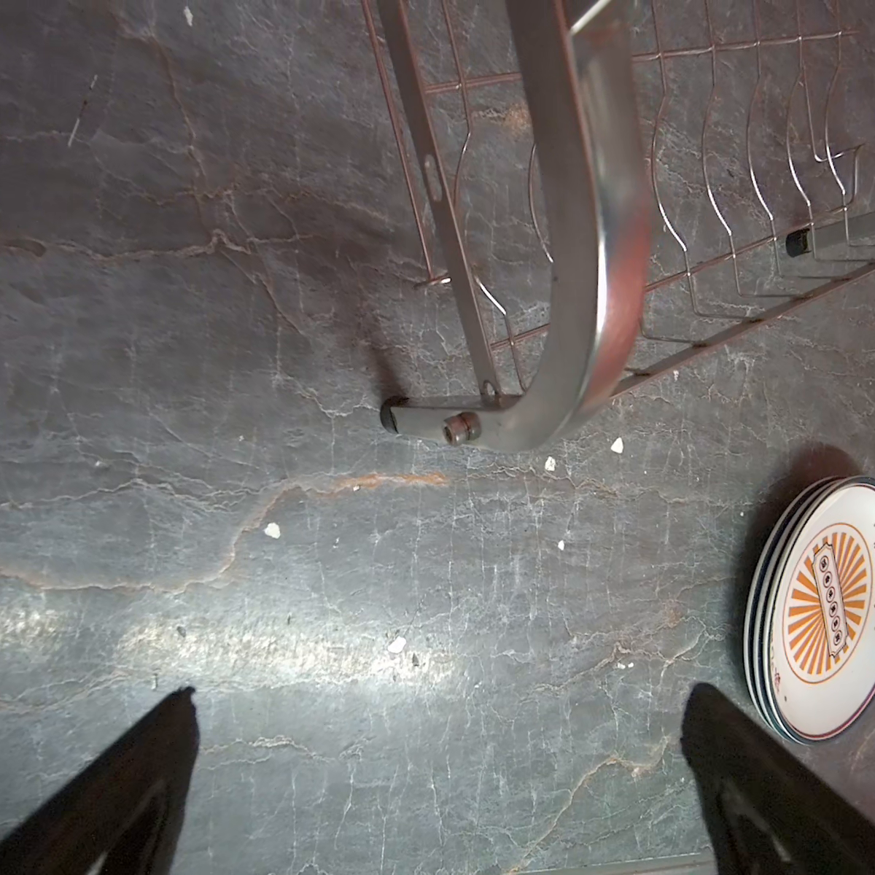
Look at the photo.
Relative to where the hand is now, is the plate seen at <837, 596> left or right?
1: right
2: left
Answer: 1
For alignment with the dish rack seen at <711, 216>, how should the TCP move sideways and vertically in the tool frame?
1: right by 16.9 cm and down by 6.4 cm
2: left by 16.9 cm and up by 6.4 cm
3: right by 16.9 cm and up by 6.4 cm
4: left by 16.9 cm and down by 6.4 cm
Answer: 3
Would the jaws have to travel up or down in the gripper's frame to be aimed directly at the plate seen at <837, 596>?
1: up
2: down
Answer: 2
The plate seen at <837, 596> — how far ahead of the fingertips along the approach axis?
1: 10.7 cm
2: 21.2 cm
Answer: 2
